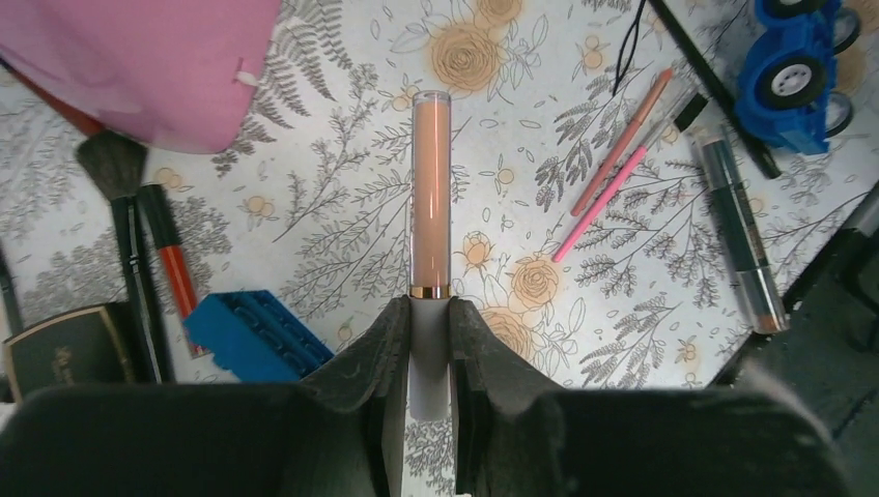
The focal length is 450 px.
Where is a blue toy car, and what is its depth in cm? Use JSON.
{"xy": [792, 111], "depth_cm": 21.5}
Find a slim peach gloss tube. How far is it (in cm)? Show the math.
Location: (431, 103)
Endpoints: (428, 419), (432, 91)
Size in the image = √((432 − 428)² + (419 − 91)²) = 328 px
True size ≈ 10.8 cm
Distance from the camera = focal length × true size ÷ size in the image = 450 × 10.8 ÷ 328 = 14.8 cm
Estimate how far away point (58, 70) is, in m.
0.198
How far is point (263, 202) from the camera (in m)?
0.265
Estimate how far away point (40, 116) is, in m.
0.271
